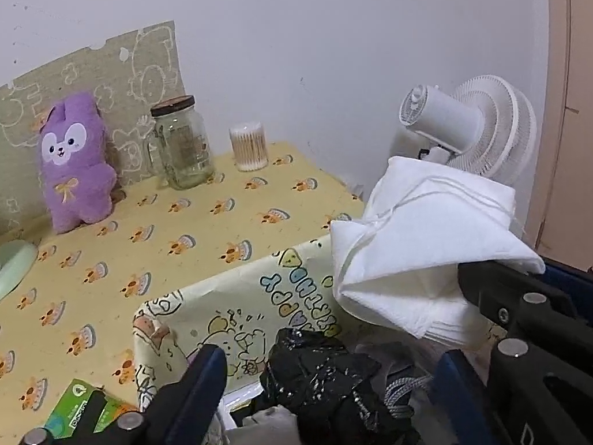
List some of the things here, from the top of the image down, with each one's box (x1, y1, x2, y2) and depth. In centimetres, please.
- white fan: [399, 75, 537, 185]; 62.1 cm
- purple plush toy: [40, 92, 117, 233]; 44.0 cm
- glass jar: [145, 95, 215, 190]; 48.3 cm
- cotton swab container: [230, 122, 269, 171]; 53.5 cm
- green packet: [44, 379, 137, 439]; 17.4 cm

